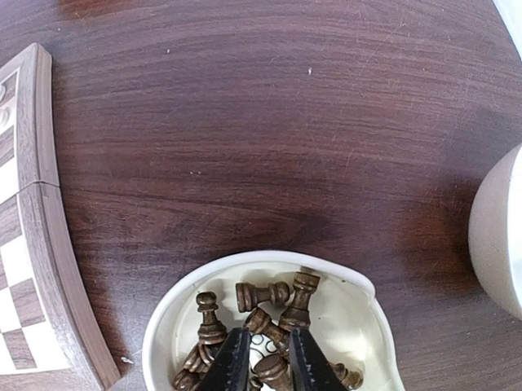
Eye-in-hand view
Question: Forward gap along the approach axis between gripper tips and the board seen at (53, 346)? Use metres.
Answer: 0.009 m

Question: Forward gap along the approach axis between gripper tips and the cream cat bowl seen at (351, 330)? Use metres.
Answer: 0.031 m

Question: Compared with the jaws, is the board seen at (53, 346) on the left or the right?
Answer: left

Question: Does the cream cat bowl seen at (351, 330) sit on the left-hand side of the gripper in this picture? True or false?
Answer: false

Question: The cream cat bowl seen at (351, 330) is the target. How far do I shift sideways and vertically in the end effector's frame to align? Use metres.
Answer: right 0.046 m / down 0.037 m

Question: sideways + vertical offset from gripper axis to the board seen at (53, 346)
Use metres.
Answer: left 0.137 m / down 0.052 m

